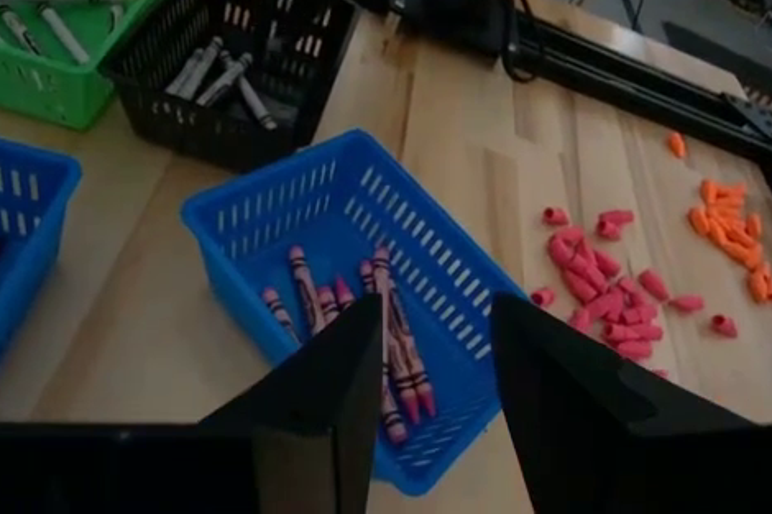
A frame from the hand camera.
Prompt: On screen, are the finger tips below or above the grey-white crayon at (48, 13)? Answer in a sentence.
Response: In the image, the finger tips are below the grey-white crayon at (48, 13).

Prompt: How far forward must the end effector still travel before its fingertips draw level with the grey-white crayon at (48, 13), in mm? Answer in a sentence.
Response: The approach depth from the fingertips to the grey-white crayon at (48, 13) is about 258 millimetres.

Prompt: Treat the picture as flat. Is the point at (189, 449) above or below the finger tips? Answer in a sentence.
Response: In the picture, the point at (189, 449) is below the finger tips.

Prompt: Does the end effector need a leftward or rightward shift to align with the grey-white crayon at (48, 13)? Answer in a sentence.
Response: To center on the grey-white crayon at (48, 13), the arm must translate left.

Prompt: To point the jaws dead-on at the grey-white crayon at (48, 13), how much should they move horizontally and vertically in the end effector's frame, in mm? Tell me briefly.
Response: Go 223 millimetres to the left and 61 millimetres up.

